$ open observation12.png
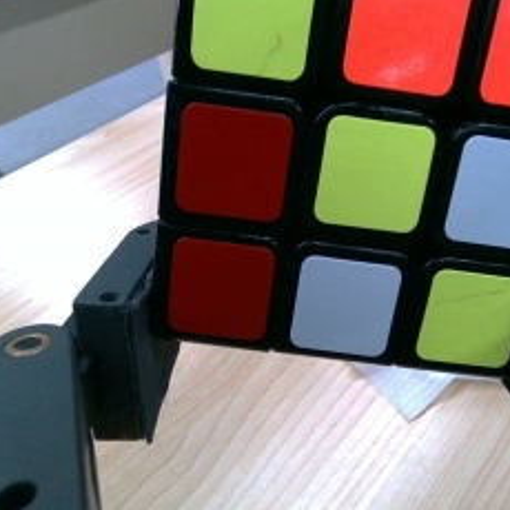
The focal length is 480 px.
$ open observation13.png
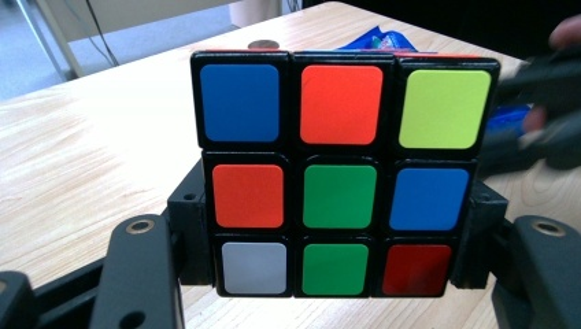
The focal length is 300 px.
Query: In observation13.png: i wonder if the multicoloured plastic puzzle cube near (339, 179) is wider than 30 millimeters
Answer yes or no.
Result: yes
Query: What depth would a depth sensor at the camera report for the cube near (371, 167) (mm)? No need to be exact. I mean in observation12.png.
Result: 74 millimeters
